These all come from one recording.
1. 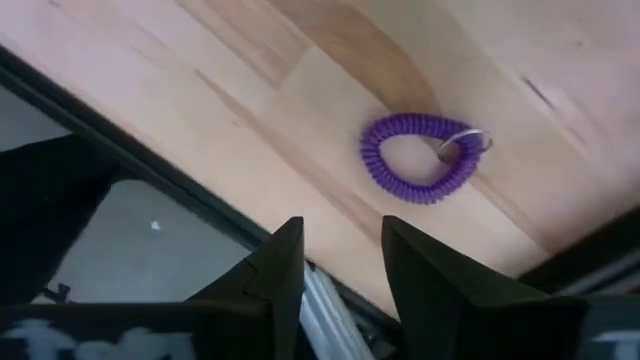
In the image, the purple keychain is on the right.
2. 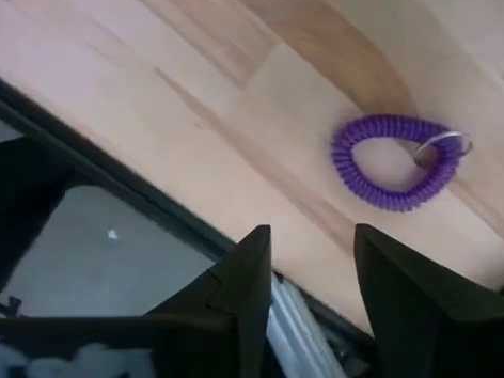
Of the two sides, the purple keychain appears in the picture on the right.
